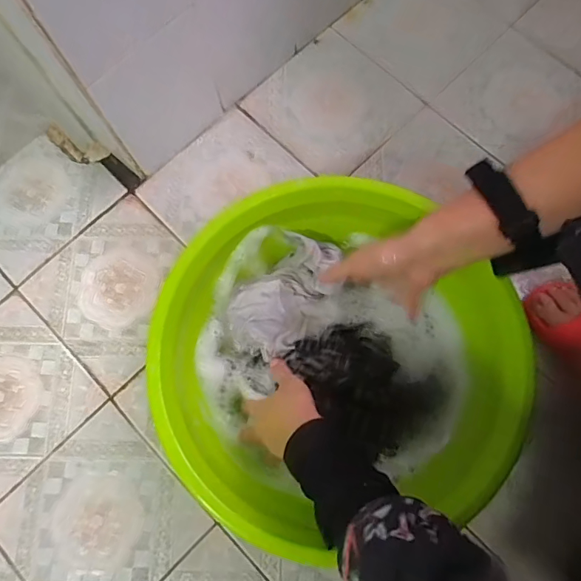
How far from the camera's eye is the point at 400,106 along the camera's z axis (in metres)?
0.684

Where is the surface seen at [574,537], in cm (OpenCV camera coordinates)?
(29.5, 25.6, 46.5)

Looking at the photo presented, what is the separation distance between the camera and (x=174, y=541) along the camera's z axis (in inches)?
20.78

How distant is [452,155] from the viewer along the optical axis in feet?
2.173

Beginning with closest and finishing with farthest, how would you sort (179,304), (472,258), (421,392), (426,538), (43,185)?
(426,538)
(472,258)
(179,304)
(421,392)
(43,185)

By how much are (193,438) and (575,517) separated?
41.1 centimetres

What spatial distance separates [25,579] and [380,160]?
0.702 m

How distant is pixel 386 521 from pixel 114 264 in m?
0.474

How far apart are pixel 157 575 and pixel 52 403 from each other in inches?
9.62

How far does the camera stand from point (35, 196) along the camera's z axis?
64.6 cm

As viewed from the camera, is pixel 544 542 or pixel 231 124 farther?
pixel 231 124

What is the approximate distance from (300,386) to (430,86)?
52.9 centimetres

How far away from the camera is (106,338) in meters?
0.585

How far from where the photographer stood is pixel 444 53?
72.3 cm

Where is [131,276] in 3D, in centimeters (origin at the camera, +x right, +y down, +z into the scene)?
(-21.6, -2.0, 61.0)

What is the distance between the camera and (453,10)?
28.90 inches

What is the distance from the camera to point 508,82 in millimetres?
714

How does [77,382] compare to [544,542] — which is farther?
[77,382]

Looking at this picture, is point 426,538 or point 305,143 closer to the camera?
point 426,538

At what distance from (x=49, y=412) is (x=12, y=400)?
0.052 m

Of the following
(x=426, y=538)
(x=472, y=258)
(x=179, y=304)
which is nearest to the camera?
(x=426, y=538)

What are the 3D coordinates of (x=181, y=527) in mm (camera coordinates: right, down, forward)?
(-130, 282, 532)

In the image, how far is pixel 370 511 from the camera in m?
0.307
